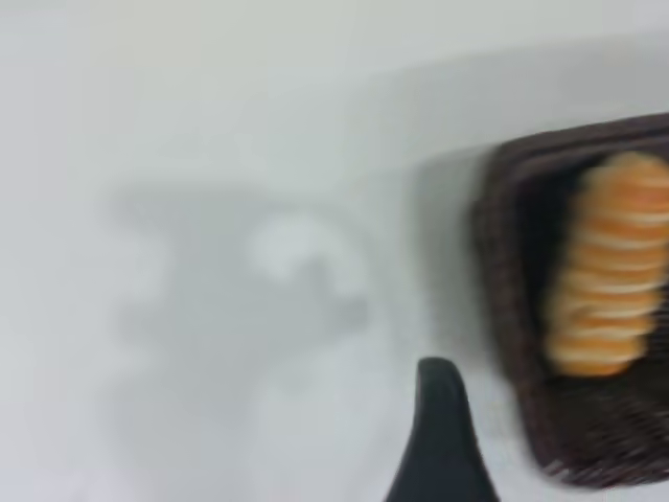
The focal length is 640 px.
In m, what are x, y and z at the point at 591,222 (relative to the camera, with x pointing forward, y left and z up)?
(0.381, -0.147, 0.022)

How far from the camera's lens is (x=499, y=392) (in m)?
0.446

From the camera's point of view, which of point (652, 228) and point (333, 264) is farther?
point (333, 264)

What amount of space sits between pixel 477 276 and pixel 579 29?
0.186 m

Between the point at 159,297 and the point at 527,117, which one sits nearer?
the point at 159,297

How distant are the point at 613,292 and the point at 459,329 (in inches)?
4.03

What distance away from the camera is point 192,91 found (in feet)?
1.331

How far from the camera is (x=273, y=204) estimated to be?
417mm

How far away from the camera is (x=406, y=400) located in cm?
43.6

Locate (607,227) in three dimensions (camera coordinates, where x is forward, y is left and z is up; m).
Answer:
(0.375, -0.155, 0.018)

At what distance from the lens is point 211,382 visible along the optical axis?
0.415 meters

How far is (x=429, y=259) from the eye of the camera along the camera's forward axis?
43.6 centimetres

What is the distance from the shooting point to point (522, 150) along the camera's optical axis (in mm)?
351

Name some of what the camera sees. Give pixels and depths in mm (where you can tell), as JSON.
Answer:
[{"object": "bread", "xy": [612, 263], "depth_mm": 379}, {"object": "basket", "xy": [512, 303]}]

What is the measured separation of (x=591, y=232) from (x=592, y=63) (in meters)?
0.142

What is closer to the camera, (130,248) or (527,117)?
(130,248)

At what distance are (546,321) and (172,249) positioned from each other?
245mm

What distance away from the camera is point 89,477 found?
406mm
